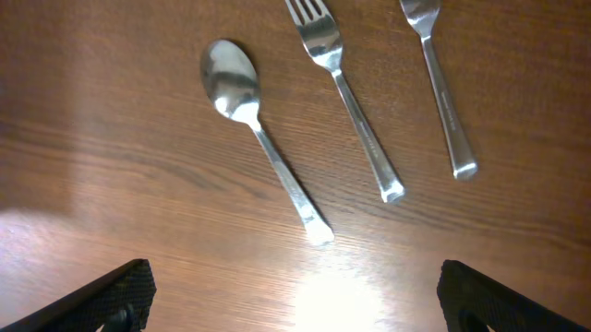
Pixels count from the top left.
To find the shiny metal spoon @ (228, 74) in the image after spotting the fork @ (319, 31), should I look right or left?
Answer:
left
Which has fewer pixel columns between it and the image's left edge: the fork @ (319, 31) or the shiny metal spoon @ (228, 74)?
Answer:
the shiny metal spoon
